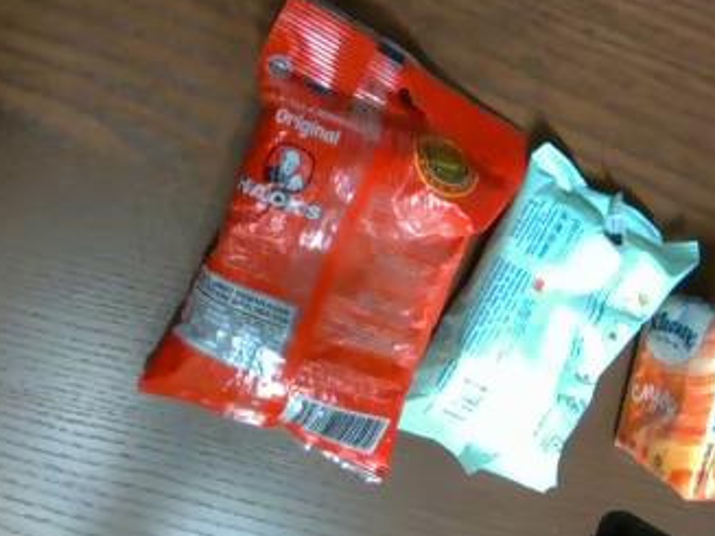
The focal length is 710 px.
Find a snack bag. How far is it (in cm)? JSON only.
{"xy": [383, 165], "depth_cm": 25.8}
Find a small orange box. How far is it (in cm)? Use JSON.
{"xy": [709, 351], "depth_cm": 27.2}
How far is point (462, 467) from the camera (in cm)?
32.6
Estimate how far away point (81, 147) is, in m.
0.281
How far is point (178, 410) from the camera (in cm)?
30.9
